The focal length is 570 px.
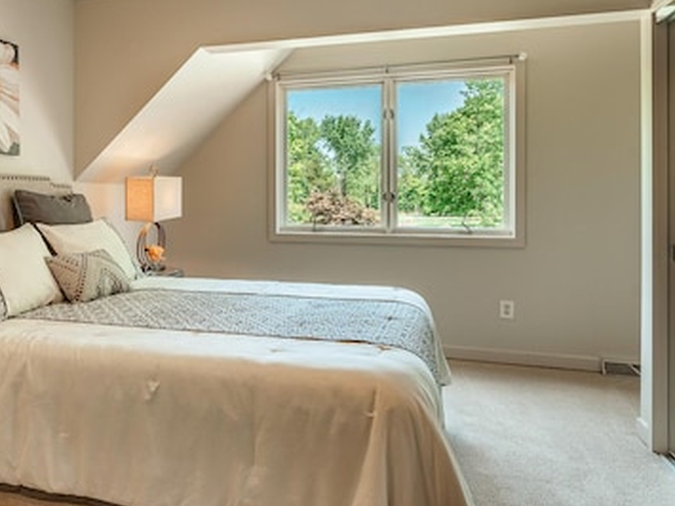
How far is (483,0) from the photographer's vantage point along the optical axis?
2.98 metres

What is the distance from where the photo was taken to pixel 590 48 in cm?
407

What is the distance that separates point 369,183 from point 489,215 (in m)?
0.90

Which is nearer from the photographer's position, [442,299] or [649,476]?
[649,476]

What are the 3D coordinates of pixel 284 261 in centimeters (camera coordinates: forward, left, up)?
(460, 45, -6)

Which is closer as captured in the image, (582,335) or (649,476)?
(649,476)

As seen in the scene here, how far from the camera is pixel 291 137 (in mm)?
4601

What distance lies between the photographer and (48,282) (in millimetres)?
2333

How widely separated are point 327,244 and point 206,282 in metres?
1.61

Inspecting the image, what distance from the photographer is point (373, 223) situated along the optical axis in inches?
179

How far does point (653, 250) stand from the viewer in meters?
2.91

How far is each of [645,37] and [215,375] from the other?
260 centimetres

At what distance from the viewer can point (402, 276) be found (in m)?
4.45

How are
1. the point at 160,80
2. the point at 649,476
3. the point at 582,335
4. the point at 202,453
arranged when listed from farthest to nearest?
the point at 582,335 > the point at 160,80 > the point at 649,476 > the point at 202,453

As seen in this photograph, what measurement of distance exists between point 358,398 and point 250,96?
3425 millimetres

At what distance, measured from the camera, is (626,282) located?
423cm

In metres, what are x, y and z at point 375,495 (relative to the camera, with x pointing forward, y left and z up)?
(1.55, -0.08, -0.61)

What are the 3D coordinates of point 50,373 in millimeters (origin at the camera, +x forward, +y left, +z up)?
(1752, 924, -388)

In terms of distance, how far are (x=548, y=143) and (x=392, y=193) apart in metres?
1.11

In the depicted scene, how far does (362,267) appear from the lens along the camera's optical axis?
450 cm

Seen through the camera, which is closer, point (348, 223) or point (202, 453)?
point (202, 453)

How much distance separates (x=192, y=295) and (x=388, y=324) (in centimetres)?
97

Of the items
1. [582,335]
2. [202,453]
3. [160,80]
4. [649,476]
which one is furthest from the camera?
[582,335]
